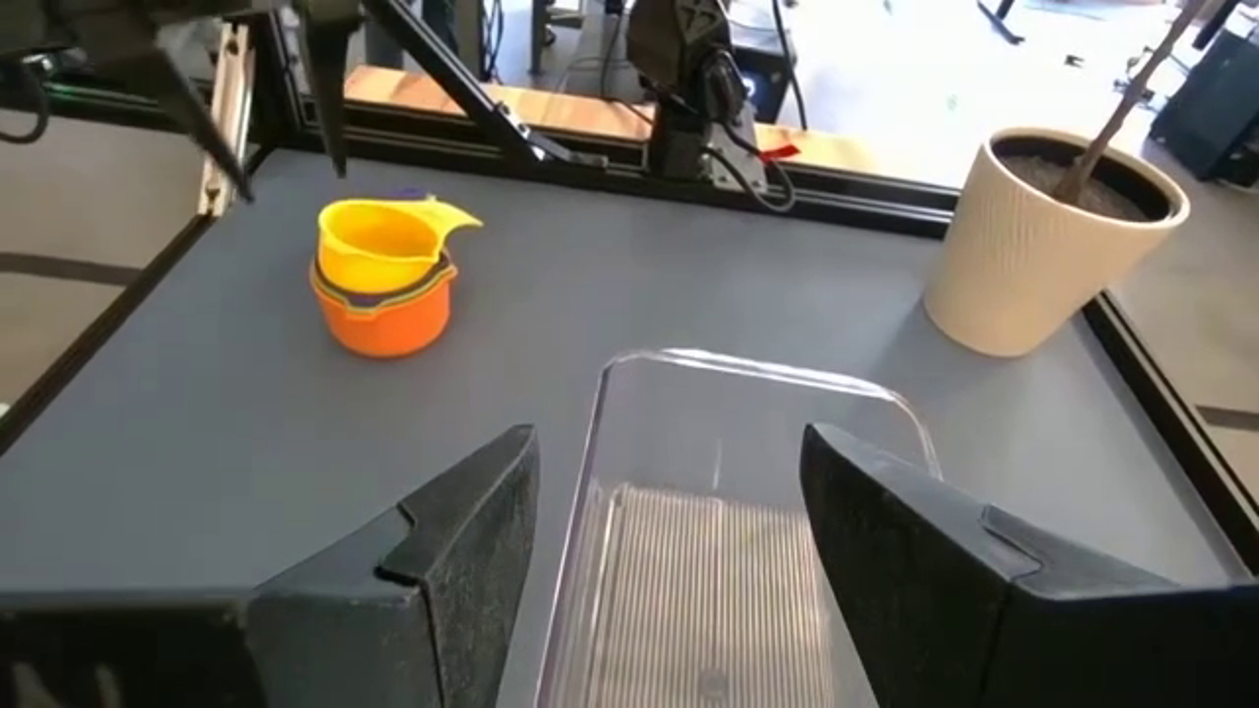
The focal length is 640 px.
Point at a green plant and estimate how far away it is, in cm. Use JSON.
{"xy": [1069, 189], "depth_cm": 44.1}
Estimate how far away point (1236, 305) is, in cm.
219.6
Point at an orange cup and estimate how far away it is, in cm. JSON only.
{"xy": [386, 323], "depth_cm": 39.5}
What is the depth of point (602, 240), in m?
0.552
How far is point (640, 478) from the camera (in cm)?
38.3
